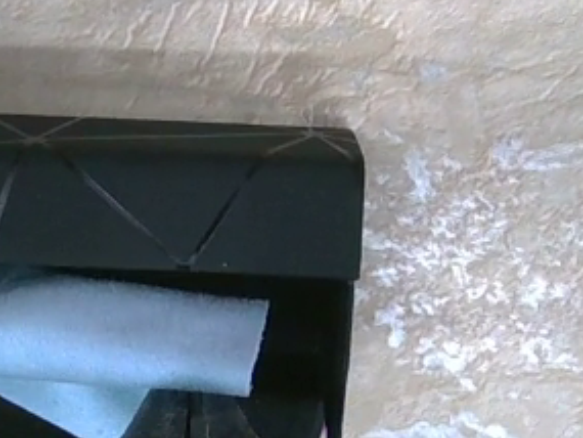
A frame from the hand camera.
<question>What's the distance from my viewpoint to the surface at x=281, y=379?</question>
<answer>Around 145 millimetres.</answer>
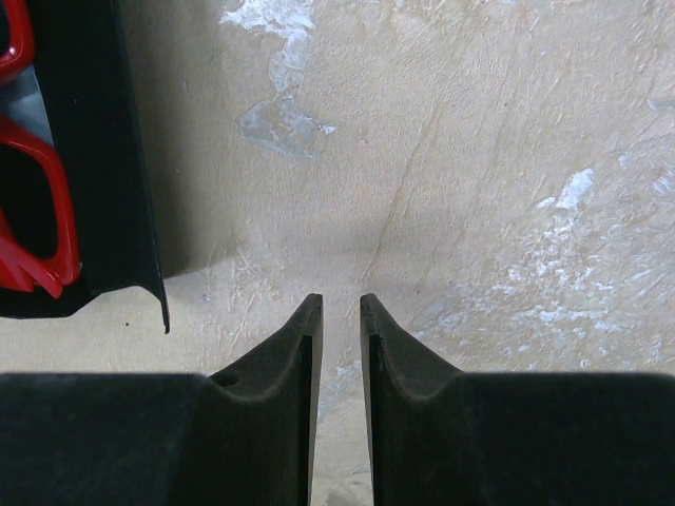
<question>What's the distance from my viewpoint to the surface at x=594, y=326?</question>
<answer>Around 170 millimetres.</answer>
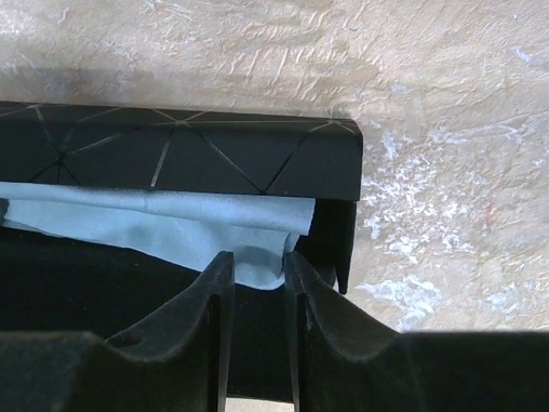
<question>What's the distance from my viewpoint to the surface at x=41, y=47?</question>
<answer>Around 142 millimetres.</answer>
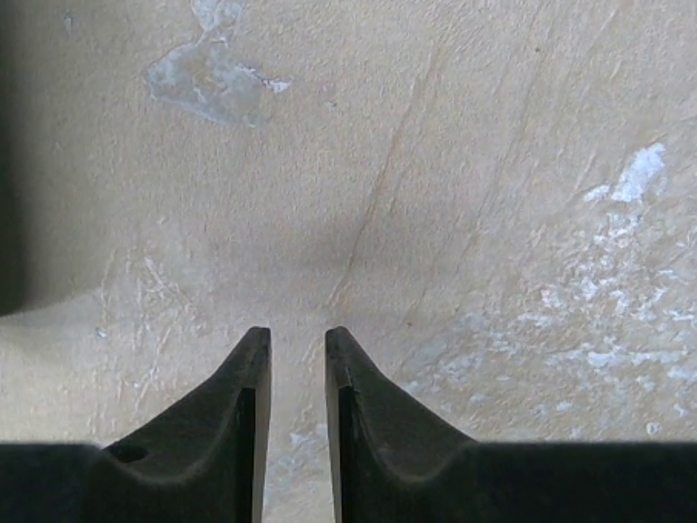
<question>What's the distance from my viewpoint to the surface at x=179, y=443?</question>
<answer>Around 76 millimetres.</answer>
